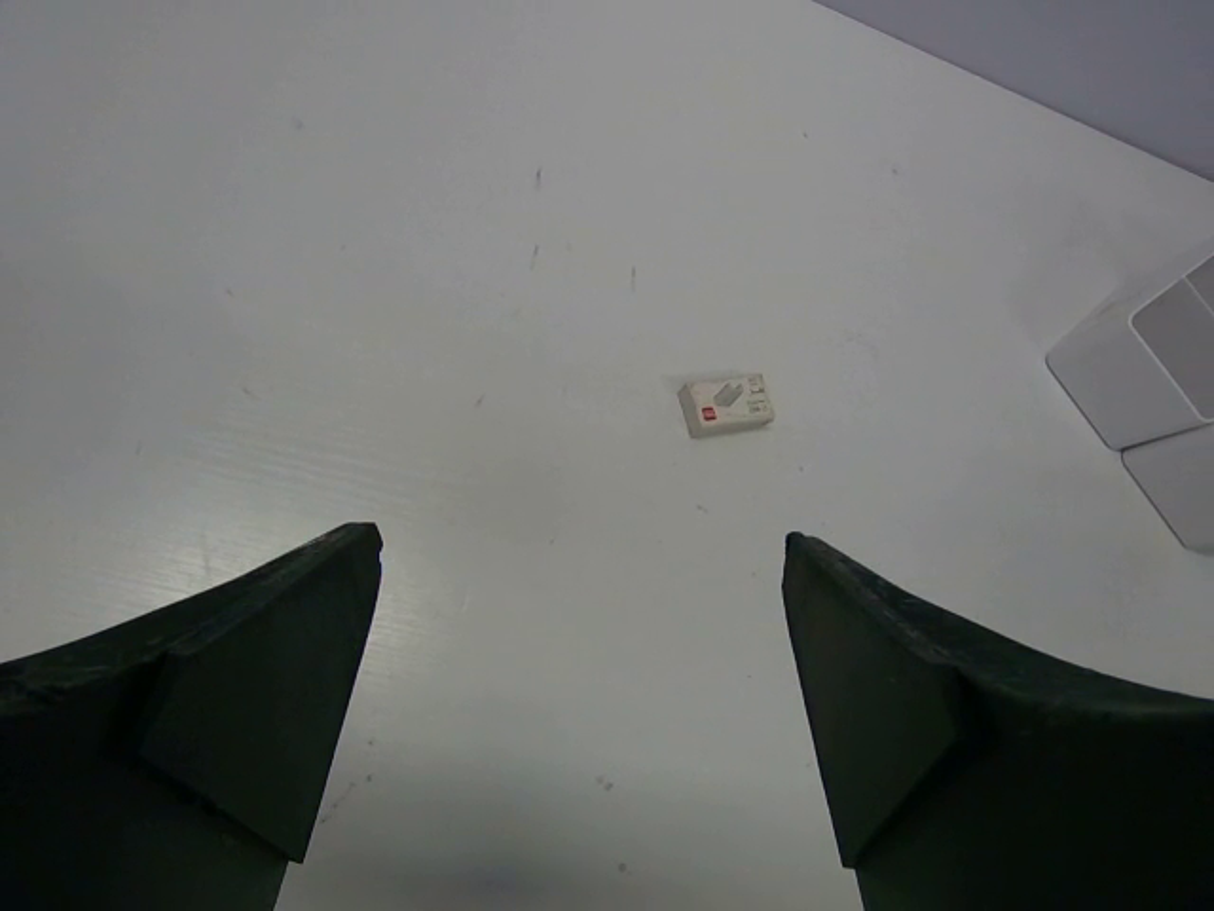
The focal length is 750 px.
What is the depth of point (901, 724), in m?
0.089
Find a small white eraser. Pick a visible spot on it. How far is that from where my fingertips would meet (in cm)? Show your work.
Where the fingertips would meet: pixel (576, 545), depth: about 14.9 cm
Small white eraser: pixel (735, 403), depth: about 45.0 cm
Ahead = object depth - fingertip depth = 45.0 - 14.9 = 30.1 cm
Right of the fingertips: about 8.3 cm
Down from the fingertips: about -5.2 cm
Distance = sqrt(ahead^2 + right^2 + down^2) = sqrt(30.1^2 + 8.3^2 + (-5.2)^2) = 31.7 cm
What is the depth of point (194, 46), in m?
0.418
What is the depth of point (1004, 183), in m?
0.626
